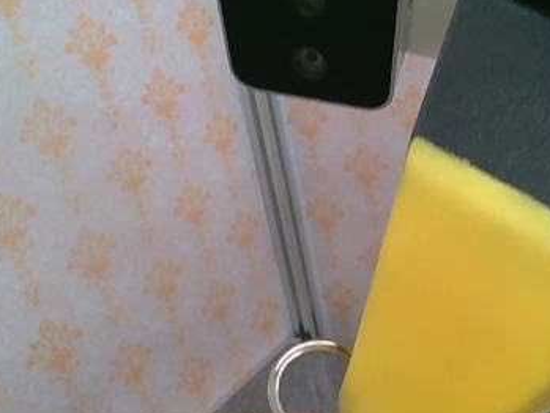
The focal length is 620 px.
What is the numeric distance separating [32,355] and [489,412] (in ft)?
1.86

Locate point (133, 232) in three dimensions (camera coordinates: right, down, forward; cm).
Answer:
(-14.6, 2.8, 66.1)

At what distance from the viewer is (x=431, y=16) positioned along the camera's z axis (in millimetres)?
146

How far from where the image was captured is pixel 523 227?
68 millimetres

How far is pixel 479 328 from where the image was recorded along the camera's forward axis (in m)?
0.07

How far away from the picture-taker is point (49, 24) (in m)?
0.59

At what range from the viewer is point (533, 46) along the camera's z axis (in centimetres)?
8.5

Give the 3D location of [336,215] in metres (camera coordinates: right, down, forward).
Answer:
(0.081, 0.012, 0.802)

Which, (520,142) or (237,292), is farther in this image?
(237,292)

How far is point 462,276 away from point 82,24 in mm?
607

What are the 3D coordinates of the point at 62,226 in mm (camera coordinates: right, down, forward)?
(-196, 20, 596)

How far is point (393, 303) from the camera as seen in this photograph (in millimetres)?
76

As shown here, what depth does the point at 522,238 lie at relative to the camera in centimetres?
6.8

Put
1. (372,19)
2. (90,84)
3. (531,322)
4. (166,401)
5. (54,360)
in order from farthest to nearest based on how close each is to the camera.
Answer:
(166,401)
(90,84)
(54,360)
(372,19)
(531,322)

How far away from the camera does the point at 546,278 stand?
0.07 m

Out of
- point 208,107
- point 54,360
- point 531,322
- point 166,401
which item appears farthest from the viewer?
point 208,107

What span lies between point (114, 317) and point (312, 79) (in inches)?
20.99

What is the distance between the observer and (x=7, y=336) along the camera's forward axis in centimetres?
55.1

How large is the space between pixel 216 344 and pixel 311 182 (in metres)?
0.24

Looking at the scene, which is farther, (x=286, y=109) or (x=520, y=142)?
(x=286, y=109)

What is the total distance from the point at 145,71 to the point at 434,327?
2.098 feet

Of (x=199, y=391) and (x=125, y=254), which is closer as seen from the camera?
(x=125, y=254)

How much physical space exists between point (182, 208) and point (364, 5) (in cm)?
59.2
